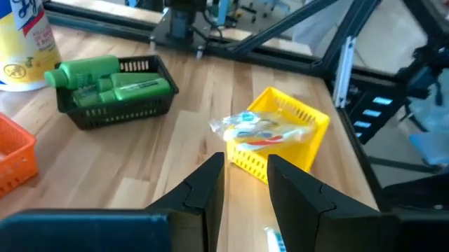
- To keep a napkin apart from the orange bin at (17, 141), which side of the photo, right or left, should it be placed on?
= right
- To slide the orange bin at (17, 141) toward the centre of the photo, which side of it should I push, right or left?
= left
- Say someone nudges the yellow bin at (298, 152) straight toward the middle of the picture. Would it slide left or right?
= left
